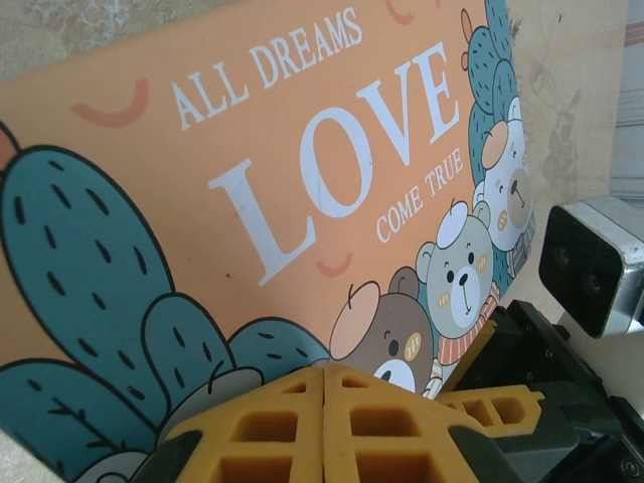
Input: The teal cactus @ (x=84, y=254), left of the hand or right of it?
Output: Going by the photo, left.
